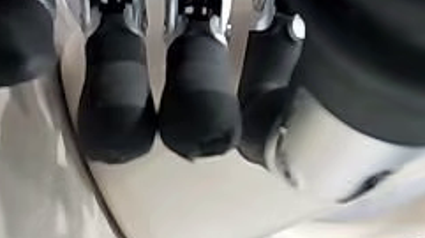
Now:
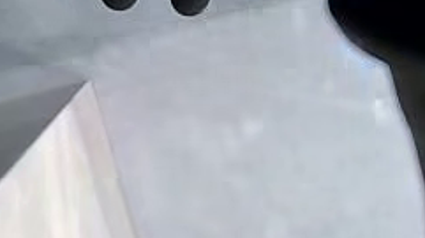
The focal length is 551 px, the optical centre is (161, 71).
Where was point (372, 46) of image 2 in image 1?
on the gripper
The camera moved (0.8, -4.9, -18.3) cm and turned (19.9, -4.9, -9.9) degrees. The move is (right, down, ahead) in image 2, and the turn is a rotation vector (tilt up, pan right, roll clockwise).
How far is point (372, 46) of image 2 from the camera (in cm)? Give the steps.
Match in image 1: it moves with the camera, so can't triangulate
Depth by eye ≈ 7.0 cm
